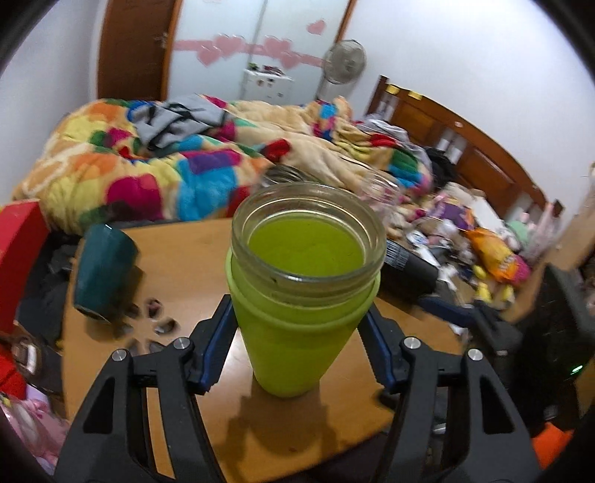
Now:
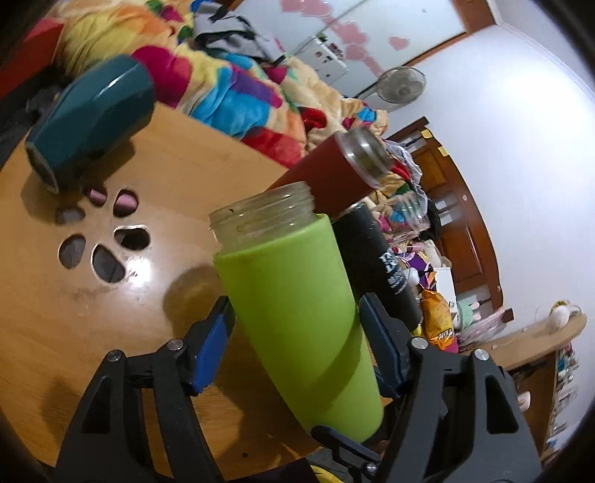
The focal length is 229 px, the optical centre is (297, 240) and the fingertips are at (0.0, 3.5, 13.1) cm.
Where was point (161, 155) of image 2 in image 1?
[163, 265]
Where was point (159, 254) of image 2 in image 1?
[186, 329]
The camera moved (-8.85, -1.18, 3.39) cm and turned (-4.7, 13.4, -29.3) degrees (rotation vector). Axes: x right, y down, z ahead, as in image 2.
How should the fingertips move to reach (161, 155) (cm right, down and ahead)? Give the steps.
In image 1: (163, 265)
Lens distortion: too large to triangulate
Depth by eye ≈ 16.6 cm
Right of the camera ≈ -12.0 cm
Down from the camera ≈ -7.5 cm
Offset = (right, down, depth) − fingertips = (-12.0, -7.5, 16.6) − (0.0, 3.5, 13.1) = (-12.0, -11.0, 3.5) cm
Between the fingers? no
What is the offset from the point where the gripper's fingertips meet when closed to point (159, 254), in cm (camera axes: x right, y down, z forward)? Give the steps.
In image 1: (186, 329)
Lens distortion: too large to triangulate
Depth by eye ≈ 13.7 cm
Right of the camera ≈ -9.5 cm
Down from the camera ≈ 1.0 cm
Offset = (right, down, depth) − fingertips = (-9.5, 1.0, 13.7) − (0.0, 3.5, 13.1) = (-9.5, -2.5, 0.6) cm
Between the fingers? no
